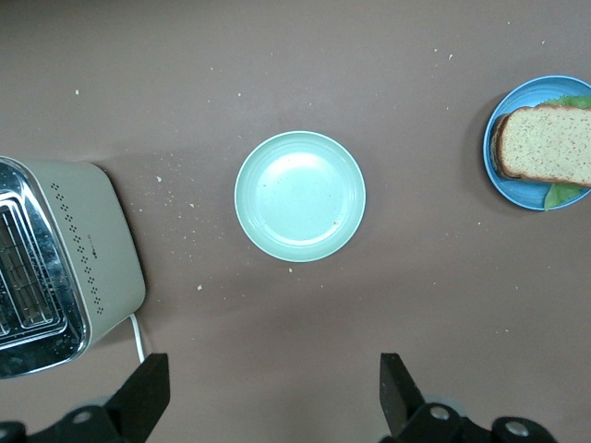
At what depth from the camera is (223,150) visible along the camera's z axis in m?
0.555

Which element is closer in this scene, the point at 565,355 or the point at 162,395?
the point at 162,395

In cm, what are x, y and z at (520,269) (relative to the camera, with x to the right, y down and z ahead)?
(36.4, 7.2, 58.2)

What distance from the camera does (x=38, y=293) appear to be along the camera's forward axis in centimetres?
40.4

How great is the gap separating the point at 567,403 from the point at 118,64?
922 mm

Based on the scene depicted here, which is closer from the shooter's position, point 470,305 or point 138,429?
point 138,429

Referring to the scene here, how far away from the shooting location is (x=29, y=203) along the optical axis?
0.383m

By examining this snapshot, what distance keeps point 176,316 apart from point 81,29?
0.463 meters

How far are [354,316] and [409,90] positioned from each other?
367 millimetres

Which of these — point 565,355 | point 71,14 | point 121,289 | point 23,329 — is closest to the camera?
point 23,329

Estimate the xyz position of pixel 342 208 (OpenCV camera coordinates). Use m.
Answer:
(0.068, -0.027, 0.558)

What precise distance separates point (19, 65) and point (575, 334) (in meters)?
0.984

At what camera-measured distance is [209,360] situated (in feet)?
1.968

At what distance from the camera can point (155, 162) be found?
55.6 centimetres

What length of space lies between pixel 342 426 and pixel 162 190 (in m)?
0.501

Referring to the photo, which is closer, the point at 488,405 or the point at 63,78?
the point at 63,78

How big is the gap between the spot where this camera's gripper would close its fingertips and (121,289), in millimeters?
405

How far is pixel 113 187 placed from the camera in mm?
560

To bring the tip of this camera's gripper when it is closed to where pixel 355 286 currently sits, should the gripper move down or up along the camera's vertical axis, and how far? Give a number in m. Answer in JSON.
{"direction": "down", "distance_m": 0.038}

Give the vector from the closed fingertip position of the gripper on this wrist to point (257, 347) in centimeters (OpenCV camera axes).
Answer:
(-5.9, 14.2, 43.3)

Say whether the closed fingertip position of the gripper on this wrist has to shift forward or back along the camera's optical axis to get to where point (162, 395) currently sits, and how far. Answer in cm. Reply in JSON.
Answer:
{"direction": "back", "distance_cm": 2.2}

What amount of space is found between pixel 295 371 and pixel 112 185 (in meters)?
0.426

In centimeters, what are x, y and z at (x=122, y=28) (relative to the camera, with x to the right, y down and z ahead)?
(-26.3, -29.5, 53.0)

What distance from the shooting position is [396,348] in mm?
599

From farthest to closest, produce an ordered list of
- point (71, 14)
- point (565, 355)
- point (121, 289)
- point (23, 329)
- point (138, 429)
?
point (565, 355), point (71, 14), point (121, 289), point (23, 329), point (138, 429)

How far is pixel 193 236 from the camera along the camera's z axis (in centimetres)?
57.2

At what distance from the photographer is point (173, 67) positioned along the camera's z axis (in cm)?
53.8
